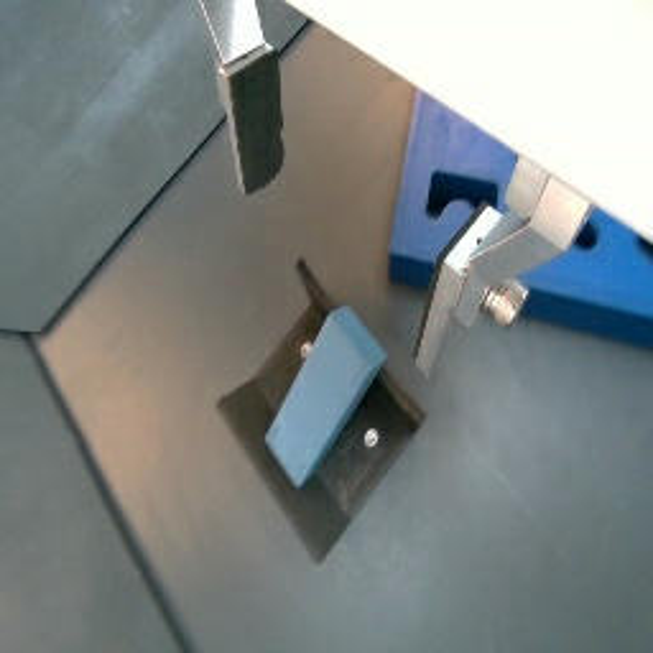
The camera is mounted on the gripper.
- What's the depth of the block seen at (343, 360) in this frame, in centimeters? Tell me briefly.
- From the lens, the block seen at (343, 360) is about 26 cm away.
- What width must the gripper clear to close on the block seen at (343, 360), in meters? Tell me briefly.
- A gripper closing on the block seen at (343, 360) needs an opening of about 0.04 m.
